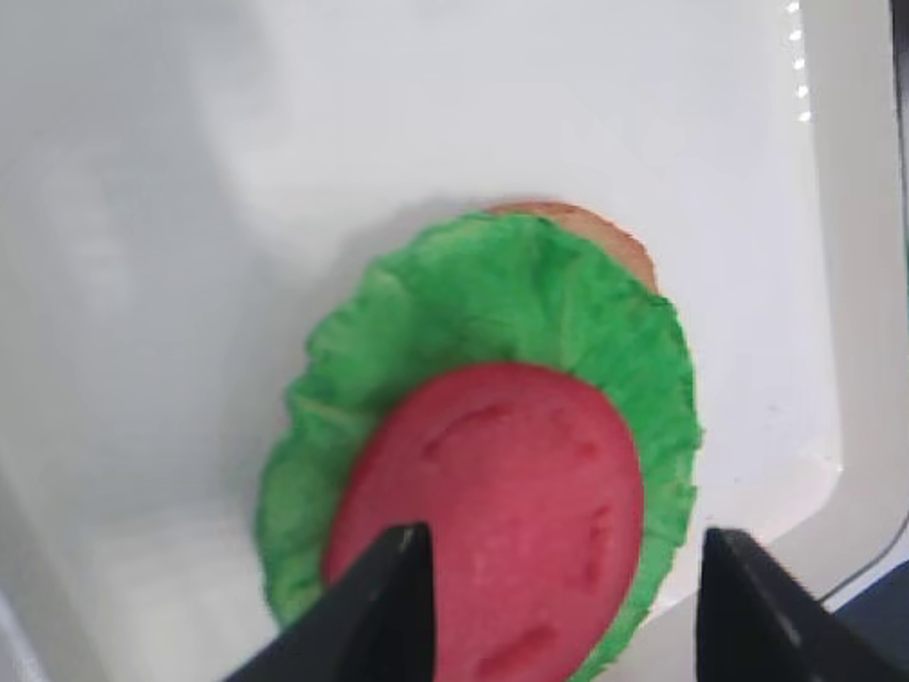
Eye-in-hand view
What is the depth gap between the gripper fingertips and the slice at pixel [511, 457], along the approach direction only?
around 5.7 cm
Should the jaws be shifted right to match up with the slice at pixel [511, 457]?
no
